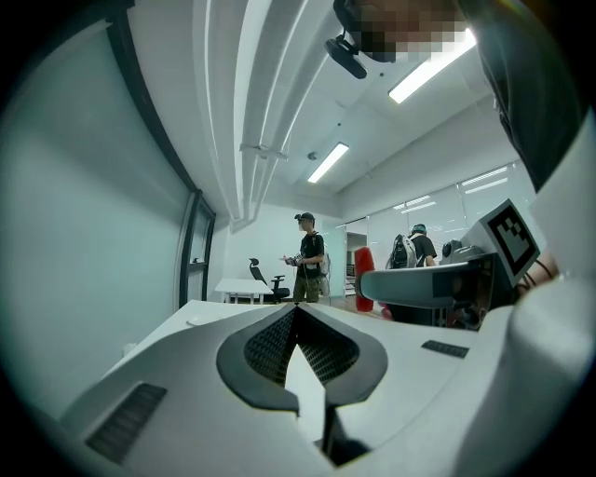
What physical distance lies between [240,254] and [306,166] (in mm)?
2654

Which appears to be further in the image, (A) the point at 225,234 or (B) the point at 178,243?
(A) the point at 225,234

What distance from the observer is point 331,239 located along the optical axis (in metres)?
4.131

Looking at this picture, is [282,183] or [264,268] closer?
[264,268]

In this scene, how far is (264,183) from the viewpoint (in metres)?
1.664

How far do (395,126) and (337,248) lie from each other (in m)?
3.329

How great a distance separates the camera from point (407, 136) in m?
1.907

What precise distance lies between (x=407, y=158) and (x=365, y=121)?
4.240 feet

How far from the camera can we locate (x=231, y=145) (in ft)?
3.337

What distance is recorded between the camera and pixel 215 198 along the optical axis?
1.588 meters

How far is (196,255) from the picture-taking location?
1.784 metres

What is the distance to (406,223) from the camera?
8.061ft

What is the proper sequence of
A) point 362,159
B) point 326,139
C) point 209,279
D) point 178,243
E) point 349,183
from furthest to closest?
point 349,183
point 362,159
point 326,139
point 209,279
point 178,243

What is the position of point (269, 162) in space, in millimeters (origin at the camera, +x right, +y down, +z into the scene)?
(-277, -720, 1259)

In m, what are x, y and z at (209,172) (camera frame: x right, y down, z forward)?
(-0.771, -0.554, 1.040)

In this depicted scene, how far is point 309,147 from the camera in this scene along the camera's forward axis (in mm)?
2579

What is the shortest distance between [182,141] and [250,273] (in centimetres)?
299.8
